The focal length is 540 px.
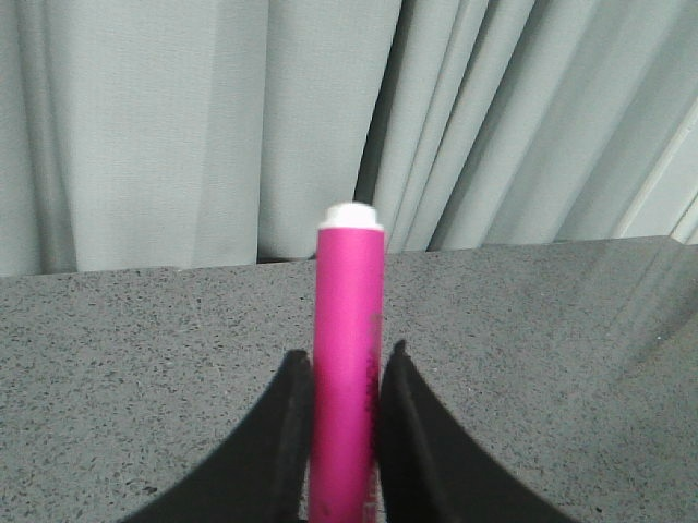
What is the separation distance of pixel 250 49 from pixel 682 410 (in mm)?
413

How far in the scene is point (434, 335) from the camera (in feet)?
1.351

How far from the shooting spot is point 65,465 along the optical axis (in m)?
0.246

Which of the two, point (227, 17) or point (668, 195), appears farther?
point (668, 195)

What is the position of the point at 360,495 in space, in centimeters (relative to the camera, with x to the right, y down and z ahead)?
(0.2, 4.7, 10.1)

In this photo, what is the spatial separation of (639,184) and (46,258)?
62.8 centimetres

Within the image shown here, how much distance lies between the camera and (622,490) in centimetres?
33.2

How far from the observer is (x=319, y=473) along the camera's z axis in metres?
0.101

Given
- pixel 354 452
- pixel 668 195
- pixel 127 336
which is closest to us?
pixel 354 452

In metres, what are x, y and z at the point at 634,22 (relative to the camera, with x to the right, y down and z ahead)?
(0.261, -0.200, 0.499)

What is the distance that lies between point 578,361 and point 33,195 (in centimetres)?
41.2

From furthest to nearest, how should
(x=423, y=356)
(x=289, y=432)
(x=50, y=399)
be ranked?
(x=423, y=356) > (x=50, y=399) > (x=289, y=432)

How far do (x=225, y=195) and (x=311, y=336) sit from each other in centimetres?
11.3

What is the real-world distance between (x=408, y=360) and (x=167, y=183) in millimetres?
275

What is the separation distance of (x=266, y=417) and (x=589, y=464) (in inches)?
12.90

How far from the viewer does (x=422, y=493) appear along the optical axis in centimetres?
6.8

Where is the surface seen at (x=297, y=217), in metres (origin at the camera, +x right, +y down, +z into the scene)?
(-0.046, -0.020, 0.466)

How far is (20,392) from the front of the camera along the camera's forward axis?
27.0 centimetres

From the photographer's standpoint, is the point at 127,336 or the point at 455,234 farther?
the point at 455,234

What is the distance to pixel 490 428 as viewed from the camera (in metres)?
0.345

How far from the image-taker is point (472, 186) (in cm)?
54.3

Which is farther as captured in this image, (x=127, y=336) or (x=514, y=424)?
(x=514, y=424)

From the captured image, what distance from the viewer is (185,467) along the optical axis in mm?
263
